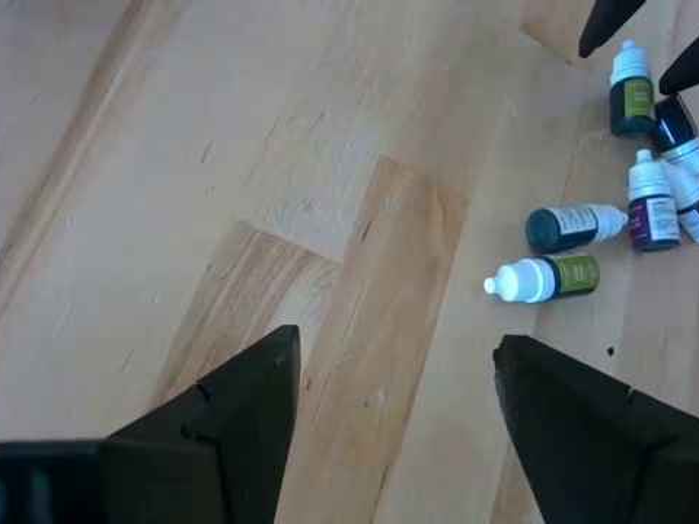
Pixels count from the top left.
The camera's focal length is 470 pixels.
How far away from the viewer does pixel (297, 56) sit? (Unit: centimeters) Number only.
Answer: 18.5
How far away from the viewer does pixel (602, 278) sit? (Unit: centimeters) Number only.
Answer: 21.3
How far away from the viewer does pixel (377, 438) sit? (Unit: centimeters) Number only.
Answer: 16.8
